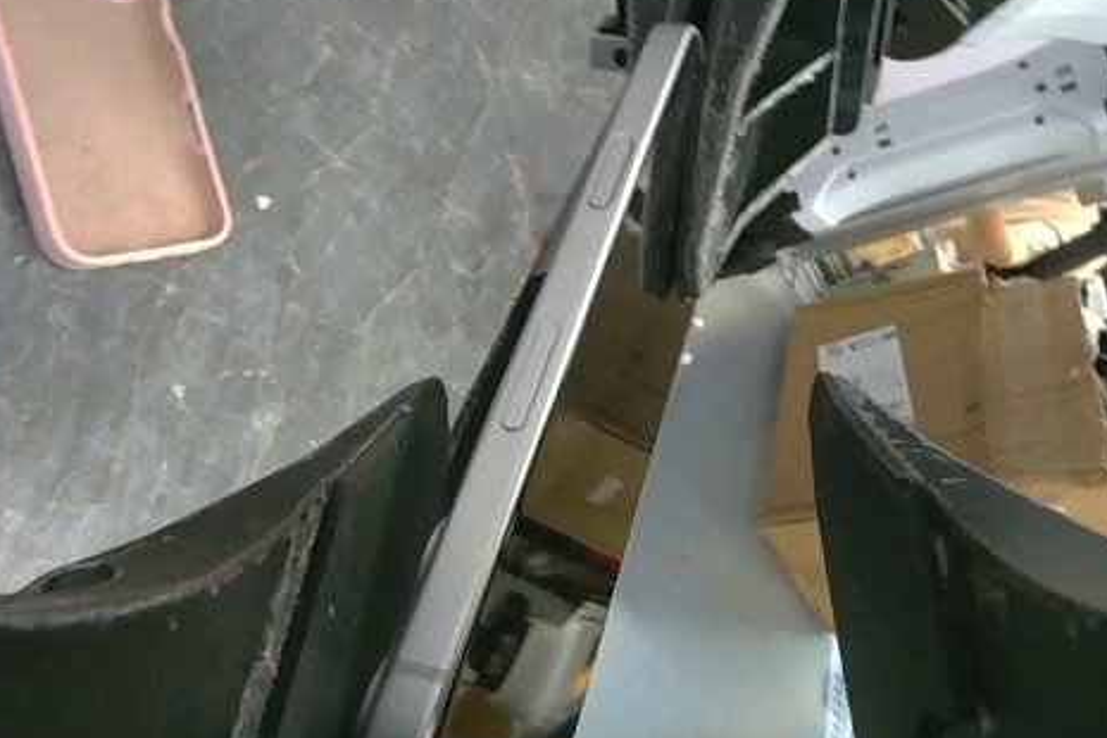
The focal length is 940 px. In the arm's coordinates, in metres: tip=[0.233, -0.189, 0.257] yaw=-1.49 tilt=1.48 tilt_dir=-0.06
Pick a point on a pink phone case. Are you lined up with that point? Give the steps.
Pink phone case: pixel (91, 79)
Going straight down, the gripper lands at: (581, 402)
Gap right in the image ≈ -0.009 m
Gap up in the image ≈ 0.185 m
Image right, in the arm's axes = (cos(yaw), sin(yaw)) = (cos(-1.49), sin(-1.49)) = (0.081, -0.997)
Image up, in the arm's axes = (-sin(yaw), cos(yaw)) = (0.997, 0.081)
Move = gap right × image right + gap up × image up = -0.009 × (0.081, -0.997) + 0.185 × (0.997, 0.081) = (0.184, 0.024) m
Goal = tip + move = (0.233, -0.189) + (0.184, 0.024) = (0.417, -0.165) m
Length of the move = √(0.184² + 0.024²) = 0.186 m
Lined up (within 0.02 m)? 0.186 ≥ 0.02, so no
